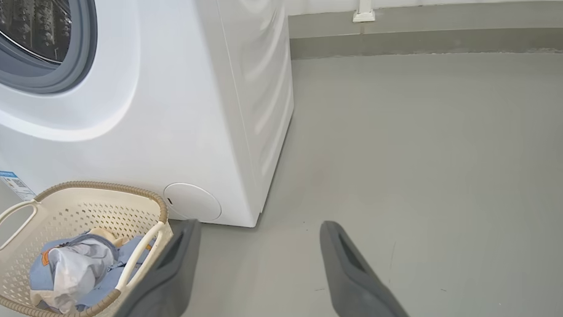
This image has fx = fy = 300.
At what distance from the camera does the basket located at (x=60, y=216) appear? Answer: Roughly 0.519 m.
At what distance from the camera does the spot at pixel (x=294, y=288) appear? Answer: Roughly 0.458 m.
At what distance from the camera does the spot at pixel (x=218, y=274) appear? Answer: Roughly 0.488 m.
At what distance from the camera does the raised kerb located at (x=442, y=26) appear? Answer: Roughly 0.967 m.
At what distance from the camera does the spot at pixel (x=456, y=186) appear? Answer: Roughly 0.579 m.
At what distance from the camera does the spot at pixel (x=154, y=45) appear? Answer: Roughly 0.328 m.
